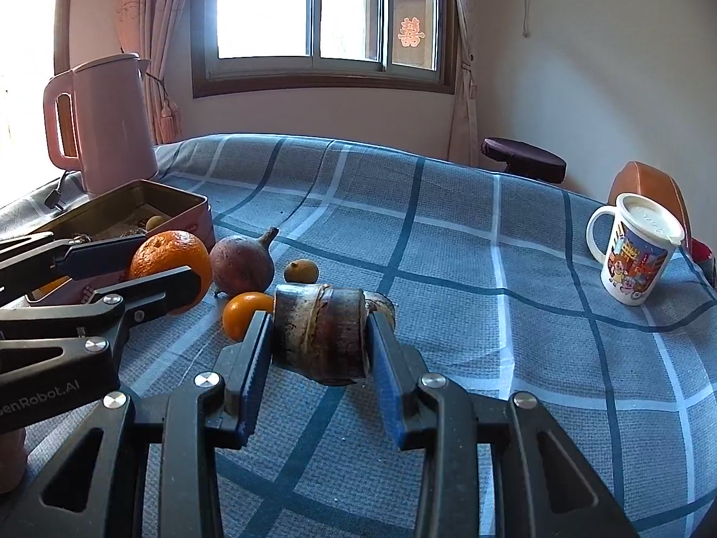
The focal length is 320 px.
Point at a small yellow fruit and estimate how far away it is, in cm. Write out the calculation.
Position in the image: (303, 270)
Edges: (284, 271), (318, 271)
Size in the image = 318 − 284 = 34 px
True size ≈ 2.7 cm
Depth = focal length × true size ÷ size in the image = 320 × 2.7 ÷ 34 = 25.4 cm
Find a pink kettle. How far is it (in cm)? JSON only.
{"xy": [109, 118], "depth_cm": 37.4}
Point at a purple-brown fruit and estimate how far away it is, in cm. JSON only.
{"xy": [240, 261], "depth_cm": 21.9}
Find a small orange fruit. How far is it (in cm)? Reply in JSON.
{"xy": [237, 314], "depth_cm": 18.9}
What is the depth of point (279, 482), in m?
0.12
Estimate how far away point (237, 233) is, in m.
0.33
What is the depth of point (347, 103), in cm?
151.4
